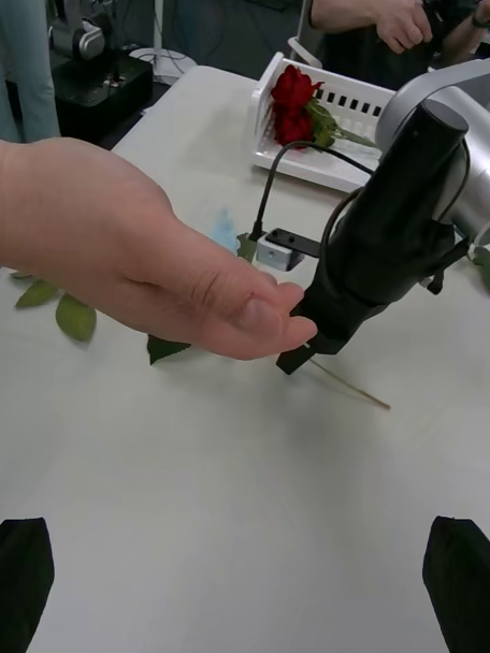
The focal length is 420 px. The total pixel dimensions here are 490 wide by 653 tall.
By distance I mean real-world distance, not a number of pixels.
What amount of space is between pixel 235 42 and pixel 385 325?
3.541m

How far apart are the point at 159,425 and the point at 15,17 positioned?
63.82 inches

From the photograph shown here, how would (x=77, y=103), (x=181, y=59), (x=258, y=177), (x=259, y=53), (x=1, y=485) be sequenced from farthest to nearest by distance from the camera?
(x=259, y=53) > (x=181, y=59) > (x=77, y=103) > (x=258, y=177) > (x=1, y=485)

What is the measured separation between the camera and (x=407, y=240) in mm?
306

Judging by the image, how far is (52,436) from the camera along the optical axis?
394 millimetres

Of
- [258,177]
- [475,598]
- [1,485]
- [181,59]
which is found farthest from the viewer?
[181,59]

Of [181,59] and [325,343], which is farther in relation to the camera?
[181,59]

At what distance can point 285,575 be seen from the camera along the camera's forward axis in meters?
0.360

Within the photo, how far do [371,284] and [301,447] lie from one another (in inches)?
7.49

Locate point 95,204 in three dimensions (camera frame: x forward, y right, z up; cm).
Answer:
(17.2, -6.2, 5.0)

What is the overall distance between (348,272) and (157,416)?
23.5 centimetres

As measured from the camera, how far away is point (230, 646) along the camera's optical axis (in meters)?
0.322

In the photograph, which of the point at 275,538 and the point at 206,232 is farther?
the point at 206,232

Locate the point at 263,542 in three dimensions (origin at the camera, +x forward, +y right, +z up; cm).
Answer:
(37.3, 1.7, -19.2)

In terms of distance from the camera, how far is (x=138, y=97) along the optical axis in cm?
225.3

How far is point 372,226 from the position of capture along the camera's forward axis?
1.020ft

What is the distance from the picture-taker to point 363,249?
325 millimetres

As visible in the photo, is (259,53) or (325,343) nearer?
(325,343)

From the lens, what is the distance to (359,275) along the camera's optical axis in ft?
1.123

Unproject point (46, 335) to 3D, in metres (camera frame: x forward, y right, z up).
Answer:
(0.461, -0.219, -0.010)

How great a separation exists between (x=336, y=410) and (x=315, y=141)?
0.578 m

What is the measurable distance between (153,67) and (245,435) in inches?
107.14

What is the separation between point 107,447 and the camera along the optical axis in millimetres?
398
